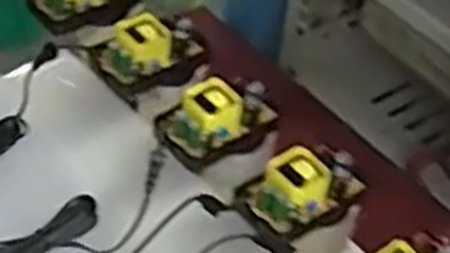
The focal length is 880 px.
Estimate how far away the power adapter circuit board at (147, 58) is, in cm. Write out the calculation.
Edge pixels: (116, 94), (190, 22)
True size: about 6.4 cm
Size in pixels = sqrt((190 - 116)^2 + (94 - 22)^2) = 103 px
Depth = focal length * true size / size in pixels = 880 * 6.4 / 103 = 54.7 cm
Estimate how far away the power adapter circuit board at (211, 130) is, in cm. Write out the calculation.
Edge pixels: (162, 140), (264, 90)
True size: about 6.6 cm
Size in pixels = sqrt((264 - 162)^2 + (140 - 90)^2) = 114 px
Depth = focal length * true size / size in pixels = 880 * 6.6 / 114 = 50.9 cm
